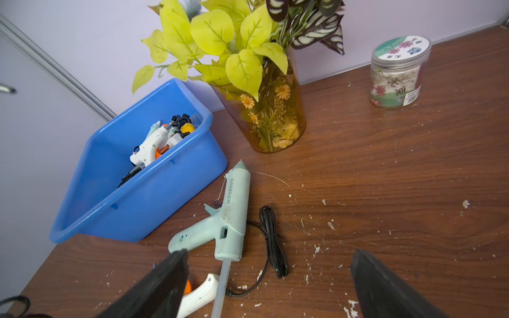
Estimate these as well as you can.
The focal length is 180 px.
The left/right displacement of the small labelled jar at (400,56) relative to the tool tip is 21.7 cm right.
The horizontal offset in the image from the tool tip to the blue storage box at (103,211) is 27.0 cm left.
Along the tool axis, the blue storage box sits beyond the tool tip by 16.3 cm.
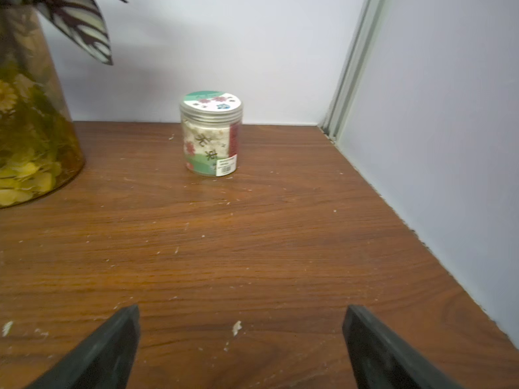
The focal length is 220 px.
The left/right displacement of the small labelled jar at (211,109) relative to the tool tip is 3.5 cm left.
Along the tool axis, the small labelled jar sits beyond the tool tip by 22.6 cm.
